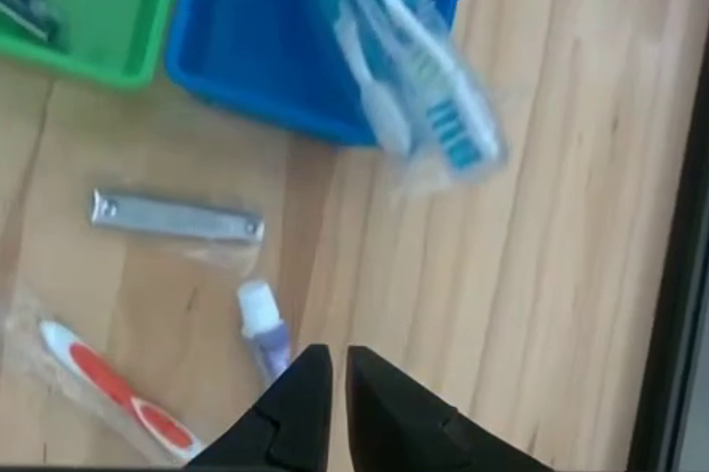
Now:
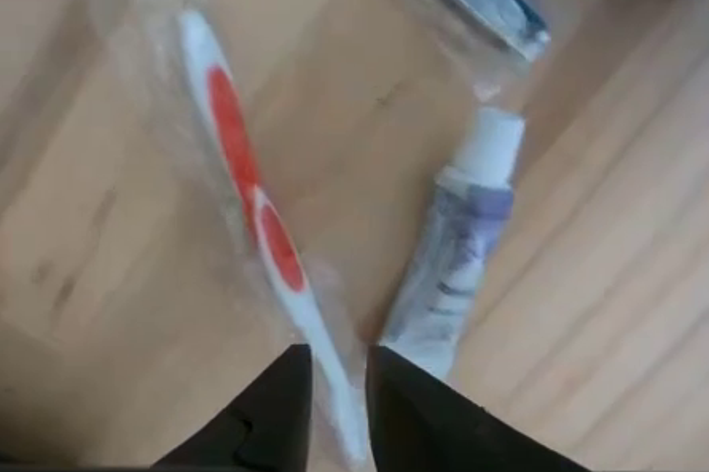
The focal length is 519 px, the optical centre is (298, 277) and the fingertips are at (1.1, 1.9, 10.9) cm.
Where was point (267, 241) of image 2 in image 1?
[154, 427]
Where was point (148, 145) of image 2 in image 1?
[53, 408]
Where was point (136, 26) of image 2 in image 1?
[13, 346]
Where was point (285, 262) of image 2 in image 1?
[172, 433]
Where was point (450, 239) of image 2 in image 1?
[267, 368]
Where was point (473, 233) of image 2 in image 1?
[274, 360]
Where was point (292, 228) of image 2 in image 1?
[169, 408]
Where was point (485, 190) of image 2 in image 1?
[265, 333]
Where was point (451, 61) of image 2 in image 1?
[216, 266]
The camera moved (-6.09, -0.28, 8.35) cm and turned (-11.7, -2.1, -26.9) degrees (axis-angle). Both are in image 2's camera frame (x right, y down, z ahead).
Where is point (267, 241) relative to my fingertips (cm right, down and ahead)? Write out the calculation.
Same point in image 1: (154, 427)
Lens distortion: small
Corrected for the turn = (154, 427) rotated by (11.7, 2.1, 26.9) degrees = (150, 247)
Shift in x = 150 − 267 = -117 px
Pixels from centre = 150 − 298 = -148 px
Depth = (focal length × move right − pixels from centre × move ahead) ÷ shift = (519 × (-6.09) − (-148) × 8.35) ÷ (-117) = (-3160.71 − (-1235.8)) ÷ (-117) = -1924.91 ÷ (-117) = 16.5 cm
Right of the camera = (x − centre x) × depth ÷ focal length = (267 − 298) × 16.5 ÷ 519 = -1.0 cm
Down from the camera = (y − centre y) × depth ÷ focal length = (241 − 277) × 16.5 ÷ 519 = -1.1 cm
From the fingertips = (right, down, depth) − fingertips = (-1.0, -1.1, 16.5) − (1.1, 1.9, 10.9) = (-2.1, -3.0, 5.6) cm
If I closed now, would that point be between the fingertips? no
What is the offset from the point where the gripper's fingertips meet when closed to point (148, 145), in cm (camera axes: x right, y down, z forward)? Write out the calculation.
Same point in image 1: (53, 408)
Lens distortion: small
Corrected for the turn = (53, 408) rotated by (11.7, 2.1, 26.9) degrees = (69, 186)
Shift in x = 69 − 148 = -79 px
Pixels from centre = 69 − 298 = -229 px
Depth = (focal length × move right − pixels from centre × move ahead) ÷ shift = (519 × (-6.09) − (-229) × 8.35) ÷ (-79) = (-3160.71 − (-1912.15)) ÷ (-79) = -1248.56 ÷ (-79) = 15.8 cm
Right of the camera = (x − centre x) × depth ÷ focal length = (148 − 298) × 15.8 ÷ 519 = -4.6 cm
Down from the camera = (y − centre y) × depth ÷ focal length = (145 − 277) × 15.8 ÷ 519 = -4.0 cm
From the fingertips = (right, down, depth) − fingertips = (-4.6, -4.0, 15.8) − (1.1, 1.9, 10.9) = (-5.7, -5.9, 4.9) cm
If I closed now, would that point be between the fingertips? no
